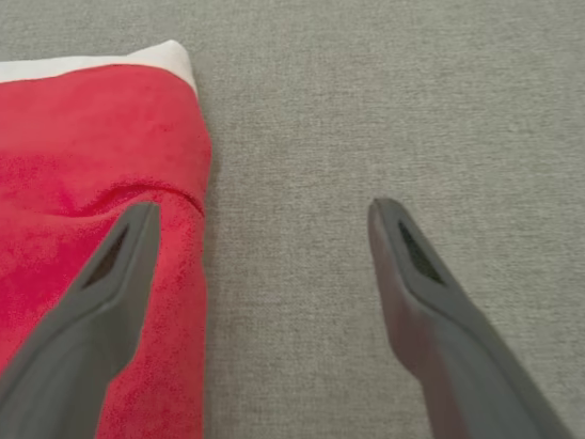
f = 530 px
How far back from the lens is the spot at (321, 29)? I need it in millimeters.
257 millimeters
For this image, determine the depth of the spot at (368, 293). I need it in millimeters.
184 millimeters
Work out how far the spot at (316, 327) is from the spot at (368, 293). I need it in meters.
0.022 meters
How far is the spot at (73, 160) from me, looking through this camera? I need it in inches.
7.0 inches
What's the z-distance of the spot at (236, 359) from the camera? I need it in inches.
7.0 inches
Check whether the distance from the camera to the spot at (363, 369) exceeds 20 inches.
no
